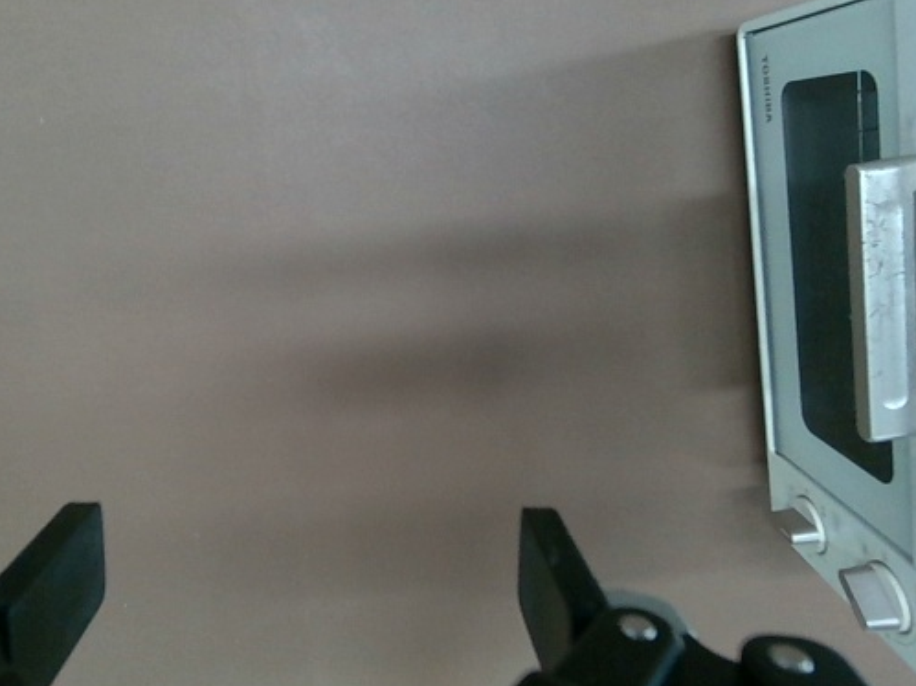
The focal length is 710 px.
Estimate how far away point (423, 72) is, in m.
0.495
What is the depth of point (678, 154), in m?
0.500
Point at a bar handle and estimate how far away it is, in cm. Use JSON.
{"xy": [882, 186], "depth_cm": 31.6}
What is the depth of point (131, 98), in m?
0.502
